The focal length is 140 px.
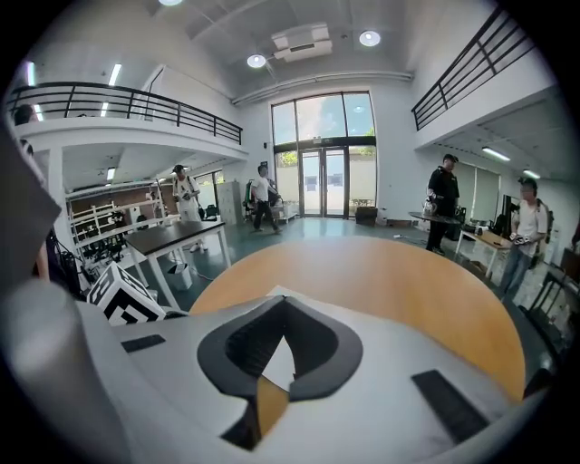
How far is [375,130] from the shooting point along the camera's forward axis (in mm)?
2953

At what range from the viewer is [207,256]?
2.216m

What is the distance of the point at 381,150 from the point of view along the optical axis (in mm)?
3025

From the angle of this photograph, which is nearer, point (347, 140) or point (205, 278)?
point (205, 278)

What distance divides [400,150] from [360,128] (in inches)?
52.03

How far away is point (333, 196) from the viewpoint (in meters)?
4.123

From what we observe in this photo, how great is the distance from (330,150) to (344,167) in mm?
678

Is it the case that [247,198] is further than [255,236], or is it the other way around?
[247,198]

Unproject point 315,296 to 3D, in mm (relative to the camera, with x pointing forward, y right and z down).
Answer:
(339, 77, 179)

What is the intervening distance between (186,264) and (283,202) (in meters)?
3.166

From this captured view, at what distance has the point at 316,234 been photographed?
3.040 m

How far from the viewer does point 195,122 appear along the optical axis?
2.592 metres

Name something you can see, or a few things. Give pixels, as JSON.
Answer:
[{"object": "notebook", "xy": [276, 358]}]

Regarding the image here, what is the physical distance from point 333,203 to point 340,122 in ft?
8.336

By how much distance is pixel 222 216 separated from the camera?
5050mm

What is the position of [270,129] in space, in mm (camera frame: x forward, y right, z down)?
(3914, -539, -3335)

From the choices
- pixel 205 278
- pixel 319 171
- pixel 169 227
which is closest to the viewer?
pixel 169 227

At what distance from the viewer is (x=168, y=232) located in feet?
3.371
